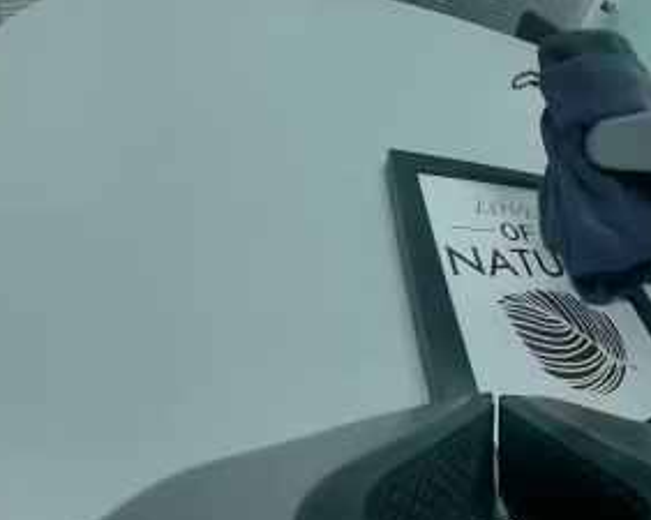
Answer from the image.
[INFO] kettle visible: No
[INFO] range to the cloth: 5 inches
